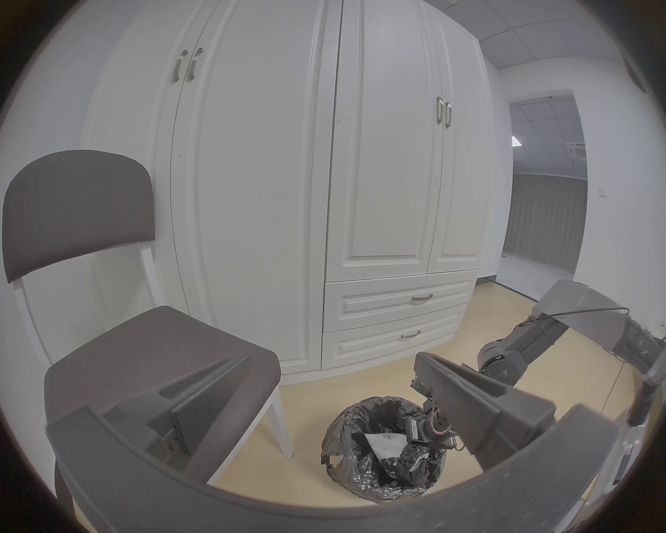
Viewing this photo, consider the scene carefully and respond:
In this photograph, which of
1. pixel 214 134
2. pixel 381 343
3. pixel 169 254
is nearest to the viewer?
pixel 214 134

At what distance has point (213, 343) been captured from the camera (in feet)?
0.832

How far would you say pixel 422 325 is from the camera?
72.8 centimetres

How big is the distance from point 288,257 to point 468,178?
2.415 feet

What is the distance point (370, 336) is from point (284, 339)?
314 millimetres

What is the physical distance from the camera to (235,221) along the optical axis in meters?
0.394

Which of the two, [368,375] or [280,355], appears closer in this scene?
[280,355]

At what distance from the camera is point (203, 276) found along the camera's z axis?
408 millimetres

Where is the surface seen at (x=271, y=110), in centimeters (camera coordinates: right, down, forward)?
(-14.5, -37.4, 33.0)

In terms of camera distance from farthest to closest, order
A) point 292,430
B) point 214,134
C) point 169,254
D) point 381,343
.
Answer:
point 381,343 > point 292,430 > point 169,254 > point 214,134

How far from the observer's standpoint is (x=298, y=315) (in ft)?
1.726

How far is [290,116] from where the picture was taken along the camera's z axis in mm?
349

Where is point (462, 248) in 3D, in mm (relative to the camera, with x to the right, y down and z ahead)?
(562, -78, 666)

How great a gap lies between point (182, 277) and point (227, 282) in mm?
125

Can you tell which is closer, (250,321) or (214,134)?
(214,134)

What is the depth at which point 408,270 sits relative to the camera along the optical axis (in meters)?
0.599

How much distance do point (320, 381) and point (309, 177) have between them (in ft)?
2.391

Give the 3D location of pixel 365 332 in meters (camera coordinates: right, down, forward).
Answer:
(0.124, 0.241, 0.632)

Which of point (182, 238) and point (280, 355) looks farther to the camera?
point (280, 355)

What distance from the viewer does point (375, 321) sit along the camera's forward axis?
0.627 meters

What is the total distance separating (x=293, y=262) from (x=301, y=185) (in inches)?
7.79

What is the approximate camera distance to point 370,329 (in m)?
0.634

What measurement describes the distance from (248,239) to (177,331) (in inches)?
10.19
